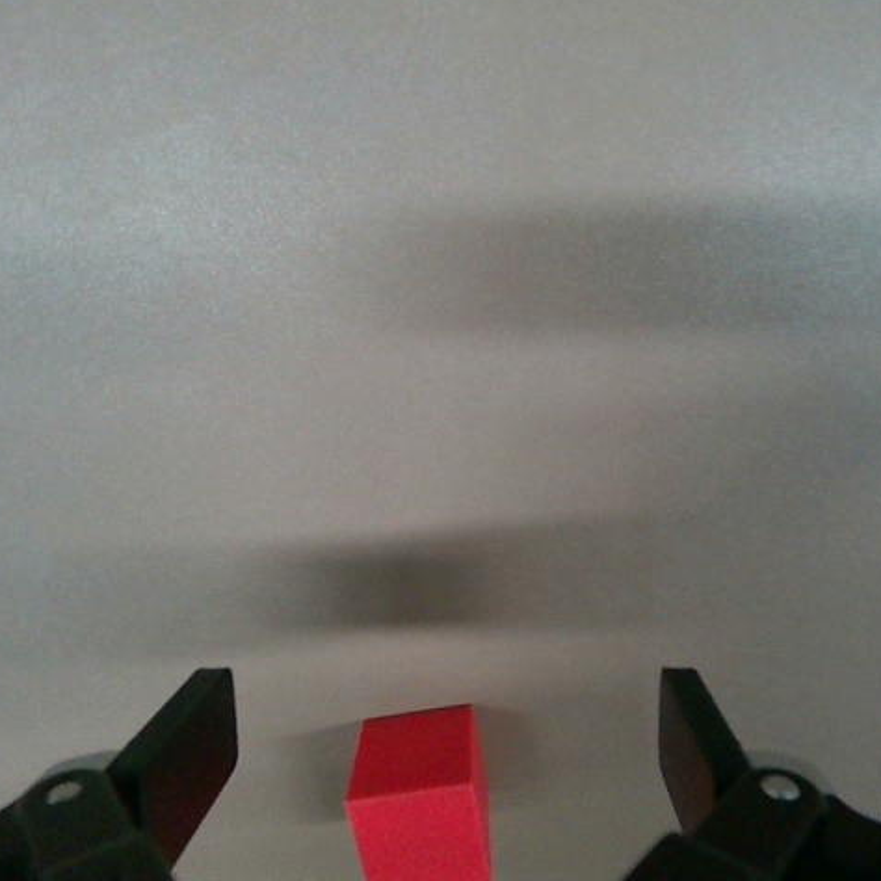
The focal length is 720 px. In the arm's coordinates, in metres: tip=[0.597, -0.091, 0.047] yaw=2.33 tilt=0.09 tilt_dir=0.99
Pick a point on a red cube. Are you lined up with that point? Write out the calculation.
Red cube: pixel (422, 792)
Going straight down, the gripper lands at: (455, 624)
Offset right in the image ~ -0.008 m
Offset up in the image ~ -0.033 m
Image right, in the arm's axes = (cos(yaw), sin(yaw)) = (cos(2.33), sin(2.33)) = (-0.688, 0.725)
Image up, in the arm's axes = (-sin(yaw), cos(yaw)) = (-0.725, -0.688)
Move = offset right * image right + offset up * image up = -0.008 * (-0.688, 0.725) + (-0.033) * (-0.725, -0.688) = (0.029, 0.017) m
Target = tip + move = (0.597, -0.091) + (0.029, 0.017) = (0.626, -0.074) m
Length of the move = sqrt(0.029**2 + 0.017**2) = 0.034 m
Lined up (within 0.02 m)? 0.034 >= 0.02, so no
